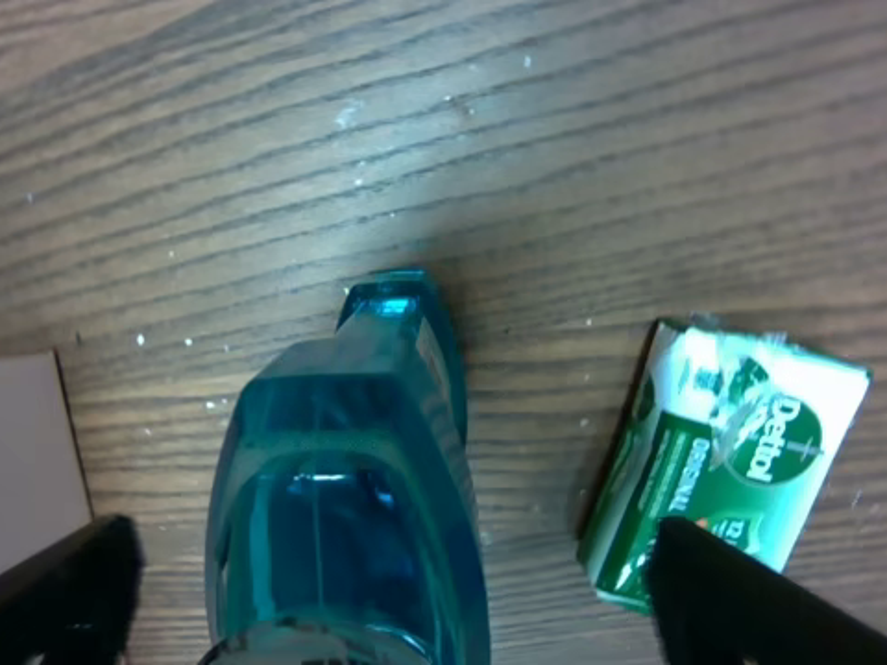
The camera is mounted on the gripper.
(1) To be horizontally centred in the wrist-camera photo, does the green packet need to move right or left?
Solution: left
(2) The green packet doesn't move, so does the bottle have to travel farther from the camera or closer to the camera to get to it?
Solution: farther
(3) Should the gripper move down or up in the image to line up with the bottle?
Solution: up
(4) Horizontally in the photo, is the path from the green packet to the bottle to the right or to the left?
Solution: left
